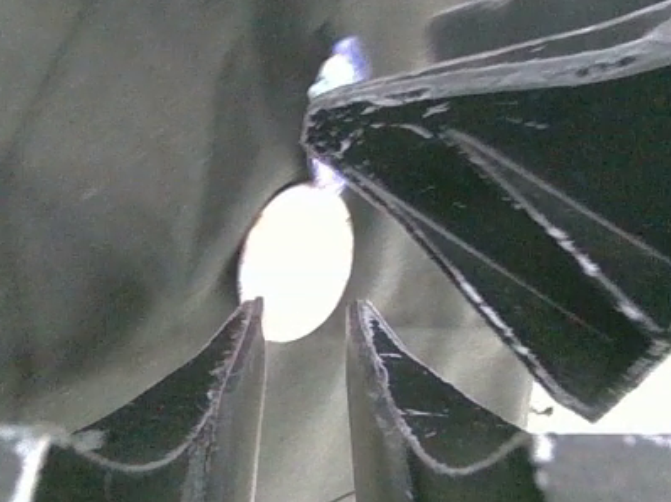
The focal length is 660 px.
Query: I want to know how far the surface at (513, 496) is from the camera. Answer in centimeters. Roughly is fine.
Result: 4 centimeters
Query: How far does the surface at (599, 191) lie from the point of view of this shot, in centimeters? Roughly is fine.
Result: 10 centimeters
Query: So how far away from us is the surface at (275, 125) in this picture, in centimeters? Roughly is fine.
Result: 16 centimeters
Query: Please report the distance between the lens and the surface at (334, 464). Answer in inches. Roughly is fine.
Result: 8 inches
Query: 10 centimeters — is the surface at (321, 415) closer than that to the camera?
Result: no
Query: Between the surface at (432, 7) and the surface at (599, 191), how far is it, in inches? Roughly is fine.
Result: 5 inches
